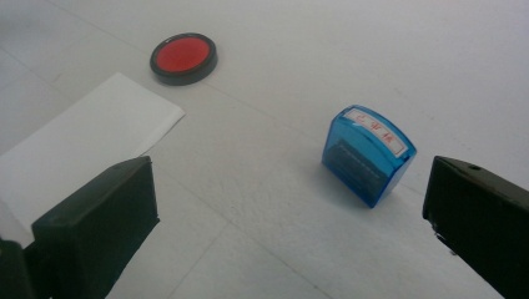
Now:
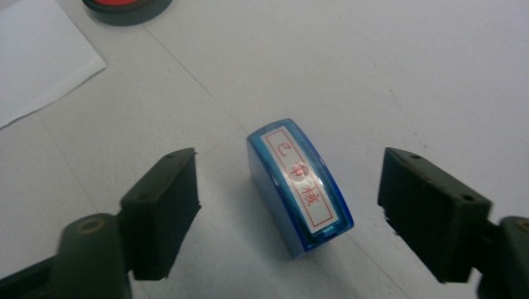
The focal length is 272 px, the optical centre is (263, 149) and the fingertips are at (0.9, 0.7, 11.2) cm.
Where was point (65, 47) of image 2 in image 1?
[149, 107]
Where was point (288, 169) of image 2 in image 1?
[369, 127]
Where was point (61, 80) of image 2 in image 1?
[155, 129]
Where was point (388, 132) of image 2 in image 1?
[404, 115]
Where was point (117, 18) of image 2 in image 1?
[183, 79]
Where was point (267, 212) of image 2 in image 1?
[342, 182]
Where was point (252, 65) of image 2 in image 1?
[293, 92]
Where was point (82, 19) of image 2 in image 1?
[154, 86]
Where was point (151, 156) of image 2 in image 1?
[242, 166]
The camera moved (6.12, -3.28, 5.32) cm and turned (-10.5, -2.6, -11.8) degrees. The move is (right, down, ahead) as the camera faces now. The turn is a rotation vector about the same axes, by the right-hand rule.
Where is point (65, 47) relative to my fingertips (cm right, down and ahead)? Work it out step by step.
In image 1: (149, 107)
Lens distortion: small
Without the rotation = (149, 107) rotated by (10.5, 2.6, 11.8) degrees = (174, 33)
Shift in x = 174 - 65 = 109 px
Pixels from centre = 174 - 263 = -89 px
Depth = (focal length * move right - pixels from centre * move ahead) / shift = (272 * 6.12 - (-89) * 5.32) / 109 = (1664.64 - (-473.48)) / 109 = 2138.12 / 109 = 19.6 cm
Right of the camera ≈ -14.5 cm
Down from the camera ≈ -7.3 cm
Offset = (right, down, depth) - fingertips = (-14.5, -7.3, 19.6) - (0.9, 0.7, 11.2) = (-15.4, -8.0, 8.4) cm
Between the fingers? no
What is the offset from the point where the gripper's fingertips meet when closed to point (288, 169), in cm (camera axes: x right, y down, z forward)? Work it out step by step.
In image 1: (369, 127)
Lens distortion: small
Without the rotation = (369, 127) rotated by (10.5, 2.6, 11.8) degrees = (394, 100)
Shift in x = 394 - 288 = 106 px
Pixels from centre = 394 - 263 = 131 px
Depth = (focal length * move right - pixels from centre * move ahead) / shift = (272 * 6.12 - 131 * 5.32) / 106 = (1664.64 - 696.92) / 106 = 967.72 / 106 = 9.1 cm
Right of the camera = (x - centre x) * depth / focal length = (288 - 263) * 9.1 / 272 = 0.8 cm
Down from the camera = (y - centre y) * depth / focal length = (169 - 149) * 9.1 / 272 = 0.7 cm
Offset = (right, down, depth) - fingertips = (0.8, 0.7, 9.1) - (0.9, 0.7, 11.2) = (-0.1, 0.0, -2.1) cm
Between the fingers? yes
